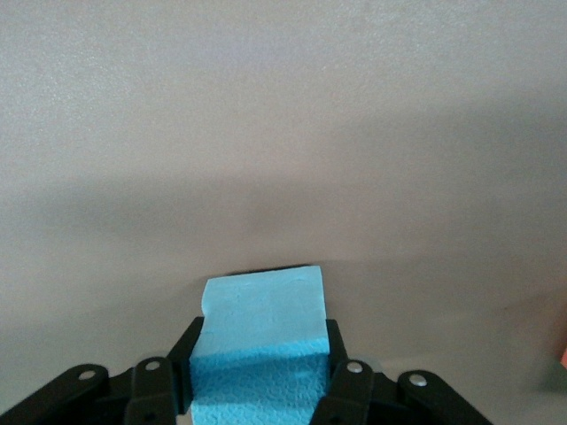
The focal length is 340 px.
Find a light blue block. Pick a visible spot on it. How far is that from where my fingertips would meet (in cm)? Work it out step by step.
Where the fingertips would meet: pixel (264, 346), depth ≈ 16.4 cm
Light blue block: pixel (259, 358), depth ≈ 12.2 cm
Forward = object depth - fingertip depth = 12.2 - 16.4 = -4.2 cm
Right of the fingertips ≈ 0.1 cm
Down from the fingertips ≈ -1.2 cm
Distance = √(forward² + right² + down²) = √((-4.2)² + 0.1² + (-1.2)²) = 4.4 cm
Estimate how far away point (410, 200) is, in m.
0.169
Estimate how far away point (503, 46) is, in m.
0.147
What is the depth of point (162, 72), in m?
0.152
